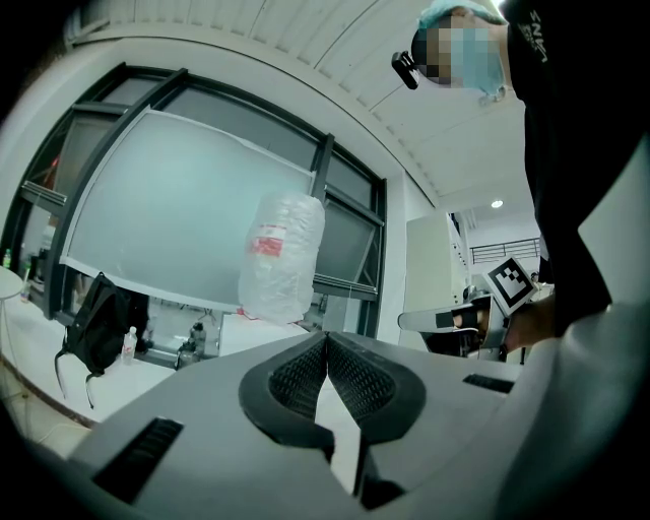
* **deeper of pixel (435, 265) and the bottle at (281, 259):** pixel (435, 265)
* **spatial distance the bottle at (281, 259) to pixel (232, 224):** 77.2 centimeters
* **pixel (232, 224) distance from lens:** 97.7 centimeters
